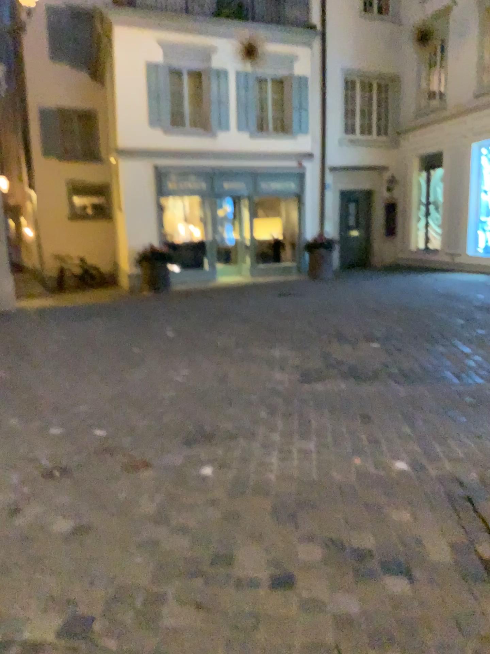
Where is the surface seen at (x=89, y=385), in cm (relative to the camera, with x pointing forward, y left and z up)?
(455, 128, -55)

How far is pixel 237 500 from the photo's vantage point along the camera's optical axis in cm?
255

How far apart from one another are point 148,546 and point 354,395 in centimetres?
225

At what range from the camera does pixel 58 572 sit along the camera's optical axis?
2.09m

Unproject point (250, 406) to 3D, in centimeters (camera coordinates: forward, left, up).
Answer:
(391, -4, -62)

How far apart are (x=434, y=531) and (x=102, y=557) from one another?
4.45ft

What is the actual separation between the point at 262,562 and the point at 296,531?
9.5 inches

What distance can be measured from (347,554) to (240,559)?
42 centimetres

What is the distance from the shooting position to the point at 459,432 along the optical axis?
332cm

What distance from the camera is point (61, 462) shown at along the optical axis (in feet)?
9.91

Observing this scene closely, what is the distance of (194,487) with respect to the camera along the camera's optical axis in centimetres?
269

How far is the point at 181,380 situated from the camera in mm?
4637

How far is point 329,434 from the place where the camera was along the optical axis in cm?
332

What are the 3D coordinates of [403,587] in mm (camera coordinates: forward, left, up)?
(1945, -566, -951)

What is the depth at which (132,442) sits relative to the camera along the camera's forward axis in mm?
3295

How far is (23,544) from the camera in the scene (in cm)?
227

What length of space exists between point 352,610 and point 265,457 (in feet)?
4.00
